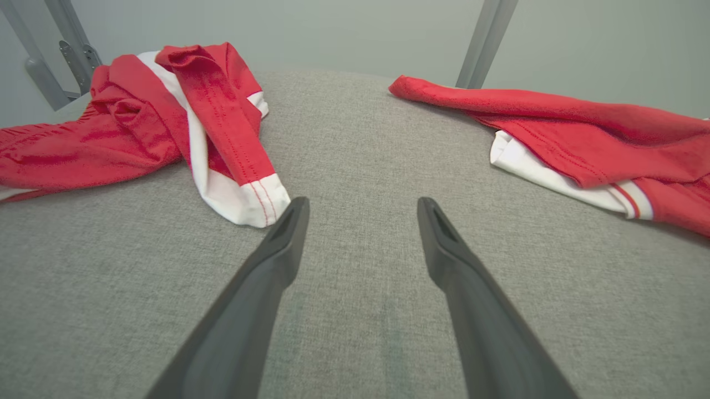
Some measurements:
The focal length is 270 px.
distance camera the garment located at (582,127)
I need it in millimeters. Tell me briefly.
The camera is 242 millimetres from the garment located at (582,127).

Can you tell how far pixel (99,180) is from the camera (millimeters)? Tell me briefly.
Depth: 169 millimetres.

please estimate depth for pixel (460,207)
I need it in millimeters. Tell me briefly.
192 millimetres or so.

